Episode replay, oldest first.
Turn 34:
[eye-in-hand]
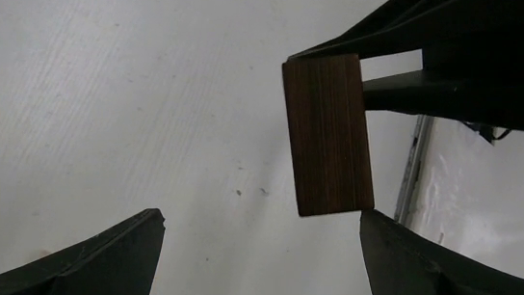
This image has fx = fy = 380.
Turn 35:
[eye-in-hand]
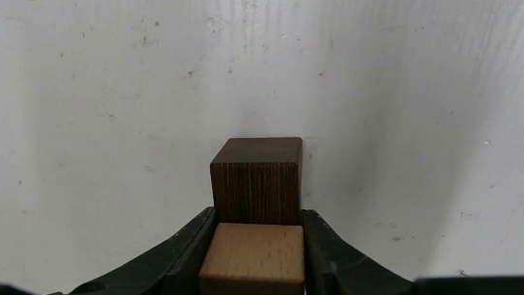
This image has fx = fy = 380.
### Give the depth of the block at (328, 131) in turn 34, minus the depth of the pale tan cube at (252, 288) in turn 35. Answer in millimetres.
42 mm

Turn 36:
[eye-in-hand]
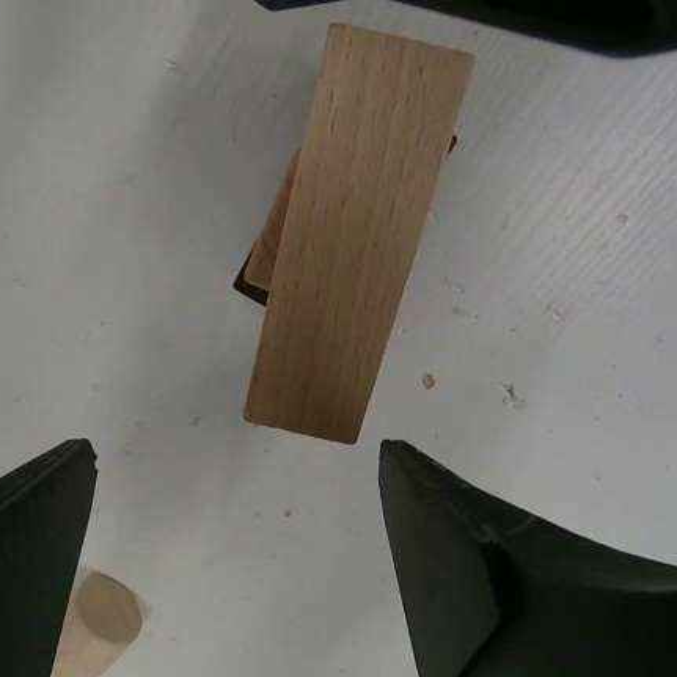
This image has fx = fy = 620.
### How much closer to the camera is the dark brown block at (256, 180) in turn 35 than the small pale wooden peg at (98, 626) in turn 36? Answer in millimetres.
103 mm

